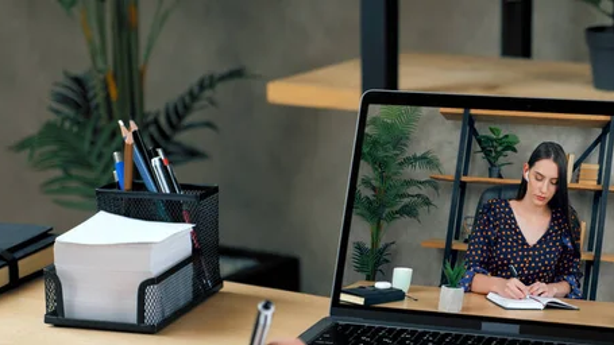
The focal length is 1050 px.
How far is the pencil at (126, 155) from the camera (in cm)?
128.9
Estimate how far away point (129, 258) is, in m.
1.195
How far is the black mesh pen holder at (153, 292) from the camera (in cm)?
127.2
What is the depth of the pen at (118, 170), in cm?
129.9
